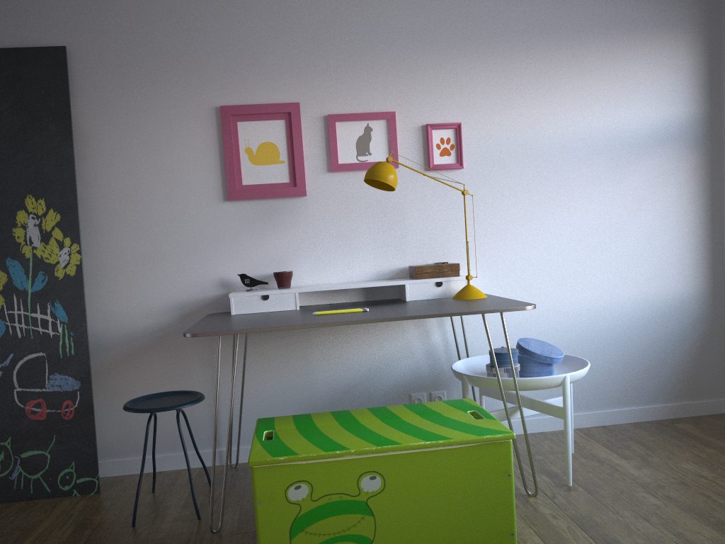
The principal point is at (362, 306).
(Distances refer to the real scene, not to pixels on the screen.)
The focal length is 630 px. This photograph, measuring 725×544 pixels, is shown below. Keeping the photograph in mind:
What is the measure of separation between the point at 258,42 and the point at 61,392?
1848 mm

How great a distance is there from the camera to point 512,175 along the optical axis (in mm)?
3139

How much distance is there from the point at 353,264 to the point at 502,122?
102 cm

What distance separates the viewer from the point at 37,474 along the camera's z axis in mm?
2789

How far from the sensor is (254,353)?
10.1ft

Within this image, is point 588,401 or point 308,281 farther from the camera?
point 588,401

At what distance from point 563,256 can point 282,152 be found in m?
1.50

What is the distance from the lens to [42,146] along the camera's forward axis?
9.22ft

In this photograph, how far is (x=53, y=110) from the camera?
282cm

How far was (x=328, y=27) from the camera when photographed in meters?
2.98

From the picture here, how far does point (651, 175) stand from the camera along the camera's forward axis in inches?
127

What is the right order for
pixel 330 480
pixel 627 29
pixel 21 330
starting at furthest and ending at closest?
pixel 627 29
pixel 21 330
pixel 330 480

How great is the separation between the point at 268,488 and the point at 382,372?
4.48 feet

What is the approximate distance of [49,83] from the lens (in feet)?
9.24

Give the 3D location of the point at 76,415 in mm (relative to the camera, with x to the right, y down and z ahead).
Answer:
(-1284, 488, 2811)

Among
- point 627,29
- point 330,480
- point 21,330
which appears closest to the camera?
point 330,480

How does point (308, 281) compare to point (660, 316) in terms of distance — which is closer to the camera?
point (308, 281)

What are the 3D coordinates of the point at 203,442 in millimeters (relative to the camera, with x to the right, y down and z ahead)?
(-781, 667, 3079)

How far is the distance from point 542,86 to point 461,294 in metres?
1.17

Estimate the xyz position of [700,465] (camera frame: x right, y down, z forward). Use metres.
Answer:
(1.43, 0.67, 2.66)

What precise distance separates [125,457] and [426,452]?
1.79m

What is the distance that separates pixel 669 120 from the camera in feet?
10.5

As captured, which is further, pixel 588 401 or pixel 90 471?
pixel 588 401
